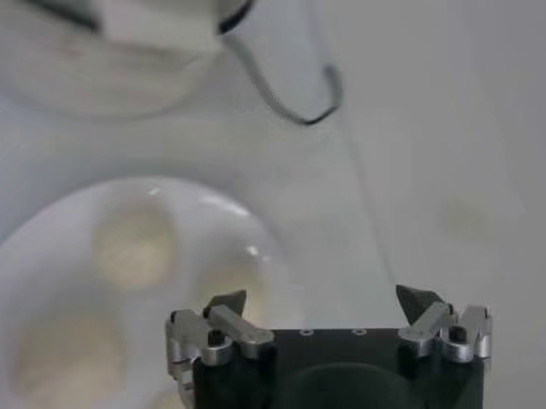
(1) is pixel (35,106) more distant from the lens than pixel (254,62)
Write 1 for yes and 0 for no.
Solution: 0
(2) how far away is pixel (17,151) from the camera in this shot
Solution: 376 millimeters
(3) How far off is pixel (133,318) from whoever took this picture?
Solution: 372 millimeters
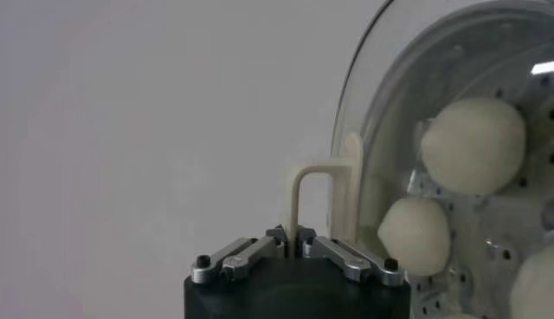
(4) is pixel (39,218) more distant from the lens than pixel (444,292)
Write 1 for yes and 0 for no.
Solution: 1
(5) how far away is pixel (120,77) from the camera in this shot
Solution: 497 millimeters
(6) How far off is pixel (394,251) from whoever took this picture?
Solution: 269 millimeters
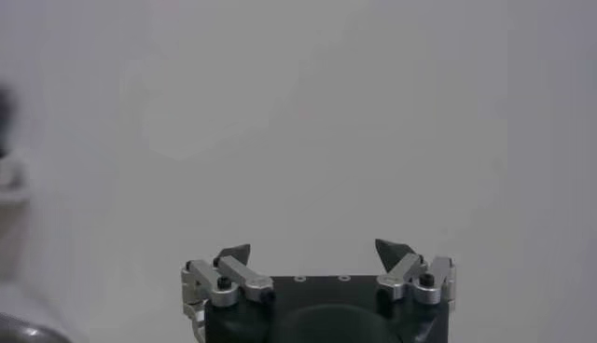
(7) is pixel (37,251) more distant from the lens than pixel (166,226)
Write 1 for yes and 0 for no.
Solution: 1
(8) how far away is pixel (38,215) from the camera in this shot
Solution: 771 millimeters
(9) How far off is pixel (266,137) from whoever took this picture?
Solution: 561 millimeters
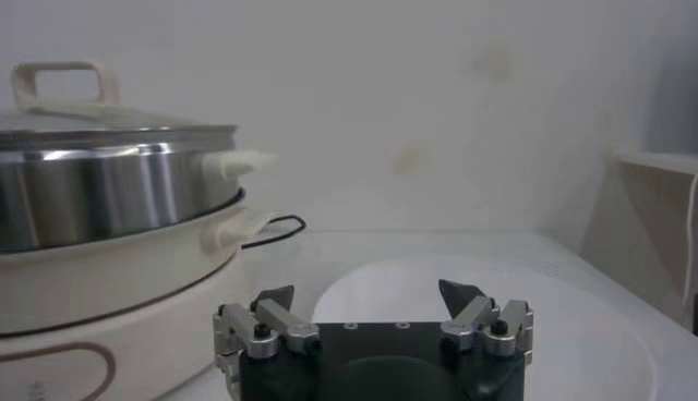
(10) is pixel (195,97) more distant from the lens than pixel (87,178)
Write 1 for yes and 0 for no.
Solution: 1
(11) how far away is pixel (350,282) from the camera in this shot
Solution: 460 millimeters
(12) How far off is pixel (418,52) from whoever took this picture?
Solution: 647 millimeters
